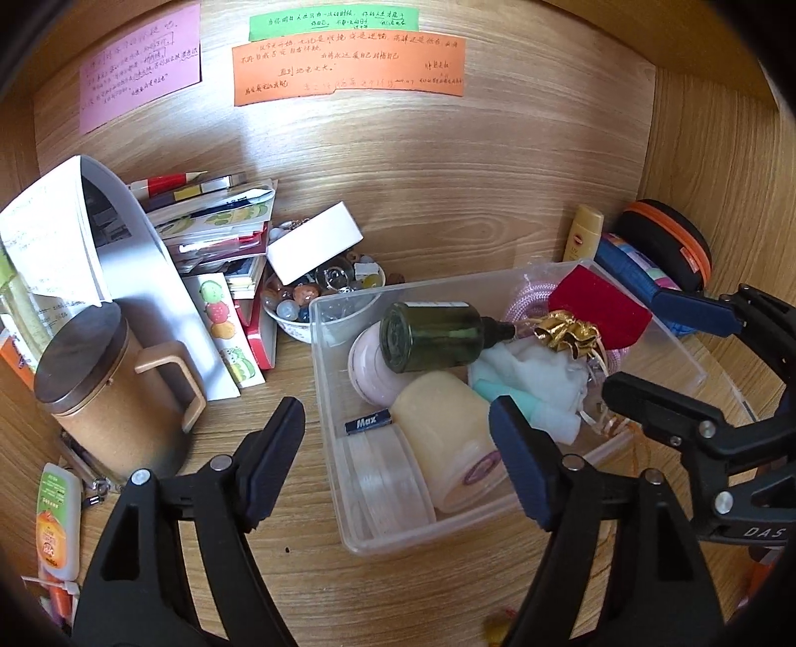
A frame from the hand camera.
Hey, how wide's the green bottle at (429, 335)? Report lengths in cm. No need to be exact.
4cm.

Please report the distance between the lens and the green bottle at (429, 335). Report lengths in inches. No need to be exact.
7in.

